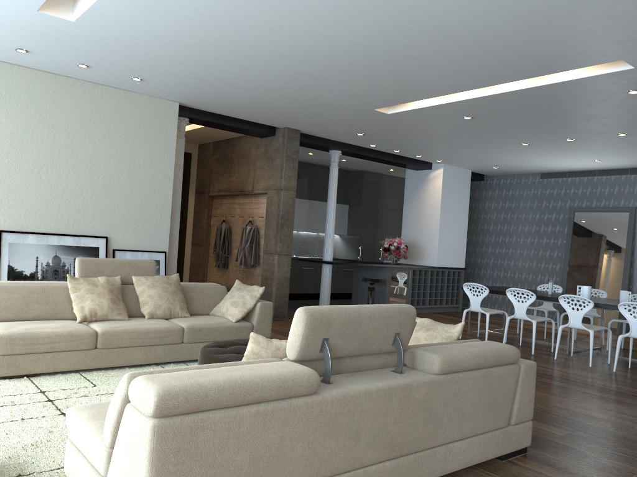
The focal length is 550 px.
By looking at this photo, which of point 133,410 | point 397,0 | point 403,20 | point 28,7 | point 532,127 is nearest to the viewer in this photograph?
point 133,410

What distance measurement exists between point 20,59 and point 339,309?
5194mm

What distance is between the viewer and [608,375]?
6134 millimetres

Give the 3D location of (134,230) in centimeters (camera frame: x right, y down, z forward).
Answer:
(-237, -11, 708)

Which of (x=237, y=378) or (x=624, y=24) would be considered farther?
(x=624, y=24)

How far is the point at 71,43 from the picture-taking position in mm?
5302

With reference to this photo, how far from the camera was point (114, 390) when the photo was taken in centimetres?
418

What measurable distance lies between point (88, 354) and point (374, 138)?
19.0 feet

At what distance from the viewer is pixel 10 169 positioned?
20.2 feet

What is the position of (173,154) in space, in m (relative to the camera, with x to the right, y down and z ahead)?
(-1.94, -1.13, 7.37)

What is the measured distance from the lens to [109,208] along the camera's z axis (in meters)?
6.86

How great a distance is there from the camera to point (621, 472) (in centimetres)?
331

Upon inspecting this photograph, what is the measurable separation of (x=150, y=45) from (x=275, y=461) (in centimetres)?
427

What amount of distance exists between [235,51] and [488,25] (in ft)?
7.59

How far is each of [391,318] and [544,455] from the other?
155 cm

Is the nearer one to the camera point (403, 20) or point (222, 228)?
point (403, 20)

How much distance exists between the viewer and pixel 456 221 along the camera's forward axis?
11.3 metres

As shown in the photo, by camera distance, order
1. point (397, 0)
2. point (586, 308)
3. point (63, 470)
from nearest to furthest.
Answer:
point (63, 470)
point (397, 0)
point (586, 308)

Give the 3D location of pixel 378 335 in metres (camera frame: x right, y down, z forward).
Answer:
(0.31, 0.50, 2.85)

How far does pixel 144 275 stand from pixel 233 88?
96.6 inches

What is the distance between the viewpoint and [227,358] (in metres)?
4.01

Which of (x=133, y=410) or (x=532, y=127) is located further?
(x=532, y=127)

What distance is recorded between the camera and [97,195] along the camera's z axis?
22.2ft
